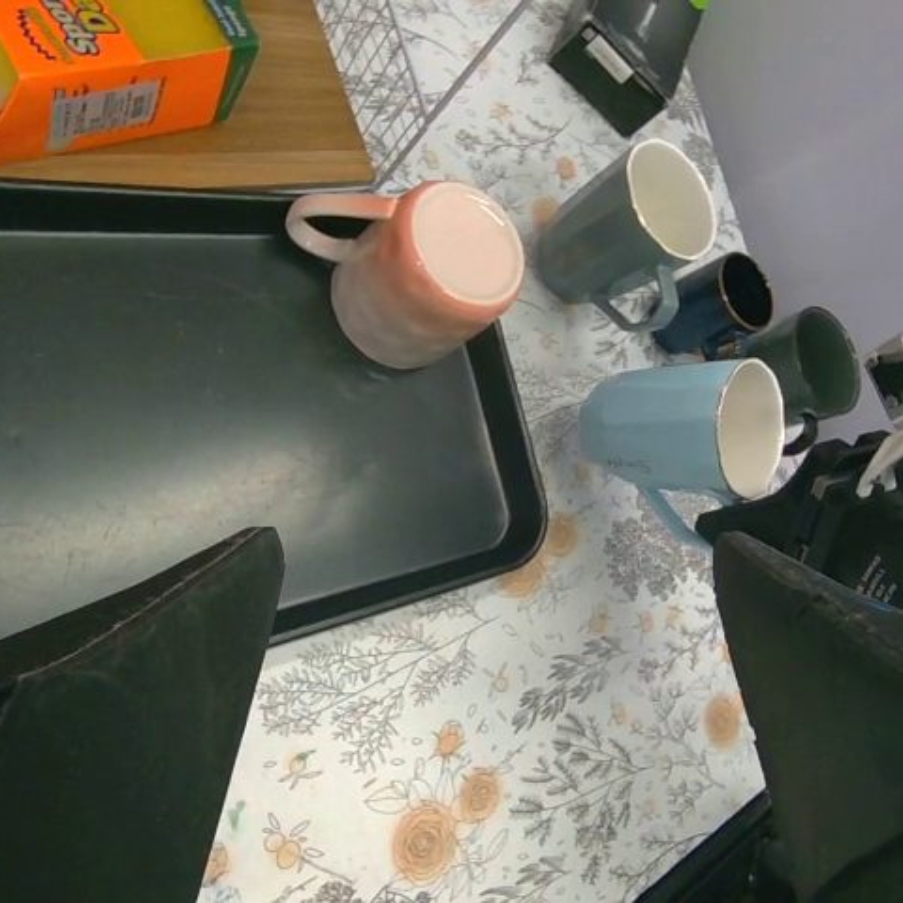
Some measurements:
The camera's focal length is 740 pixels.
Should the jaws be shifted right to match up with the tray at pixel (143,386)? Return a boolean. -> False
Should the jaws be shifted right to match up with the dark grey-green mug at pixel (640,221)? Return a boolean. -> True
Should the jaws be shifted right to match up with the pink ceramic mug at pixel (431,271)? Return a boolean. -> False
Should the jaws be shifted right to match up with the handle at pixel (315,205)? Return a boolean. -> False
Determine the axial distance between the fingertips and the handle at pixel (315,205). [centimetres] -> It's 27.9cm.
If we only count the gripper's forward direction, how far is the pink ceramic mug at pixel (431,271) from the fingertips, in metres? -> It's 0.235m.
